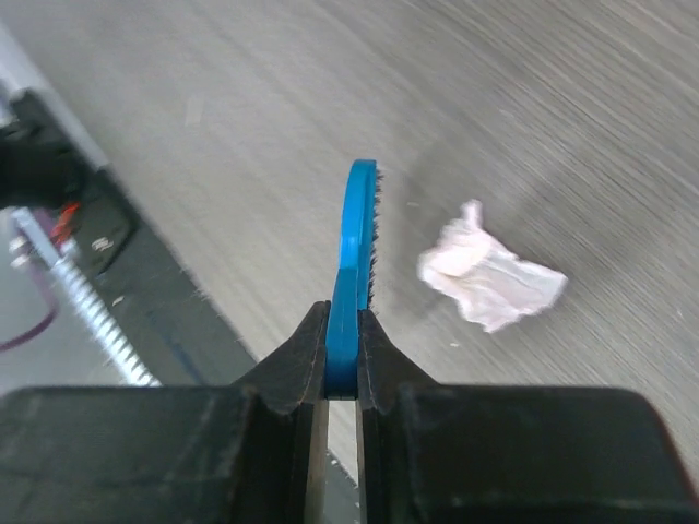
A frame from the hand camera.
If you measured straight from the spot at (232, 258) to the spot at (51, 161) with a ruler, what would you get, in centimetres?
around 19.3 centimetres

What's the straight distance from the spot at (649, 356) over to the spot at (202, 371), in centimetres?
around 31.9 centimetres

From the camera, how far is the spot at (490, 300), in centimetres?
around 26.0 centimetres

